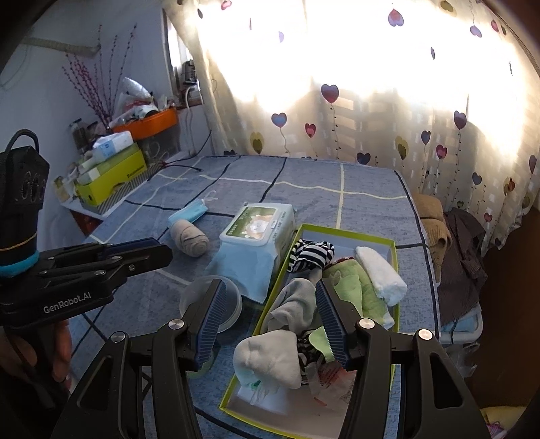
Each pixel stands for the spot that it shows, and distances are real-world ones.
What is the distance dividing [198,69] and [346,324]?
2.431 ft

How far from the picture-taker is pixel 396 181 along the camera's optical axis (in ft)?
1.50

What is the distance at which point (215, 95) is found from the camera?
0.57 metres

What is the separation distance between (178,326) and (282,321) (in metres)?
0.14

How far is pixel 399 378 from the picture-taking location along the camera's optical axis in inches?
6.17

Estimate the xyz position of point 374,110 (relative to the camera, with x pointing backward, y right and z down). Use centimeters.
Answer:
(-48.3, 31.0, -35.2)

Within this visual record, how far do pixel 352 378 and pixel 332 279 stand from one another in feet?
0.41

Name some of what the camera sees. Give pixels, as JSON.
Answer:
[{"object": "yellow-green box", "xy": [393, 267]}]

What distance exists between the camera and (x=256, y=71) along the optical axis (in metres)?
0.52

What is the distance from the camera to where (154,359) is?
5.0cm

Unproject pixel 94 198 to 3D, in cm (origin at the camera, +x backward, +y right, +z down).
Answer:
(-50.8, -58.9, -10.5)

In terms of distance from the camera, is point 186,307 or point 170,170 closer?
point 186,307

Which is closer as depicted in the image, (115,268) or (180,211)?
(115,268)

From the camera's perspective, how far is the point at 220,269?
25.4 centimetres

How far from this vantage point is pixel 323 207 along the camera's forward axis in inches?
15.87

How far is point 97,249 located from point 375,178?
1.884ft

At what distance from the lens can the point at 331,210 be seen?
0.40m

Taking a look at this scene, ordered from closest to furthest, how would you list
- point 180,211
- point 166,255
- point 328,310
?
point 328,310 → point 166,255 → point 180,211
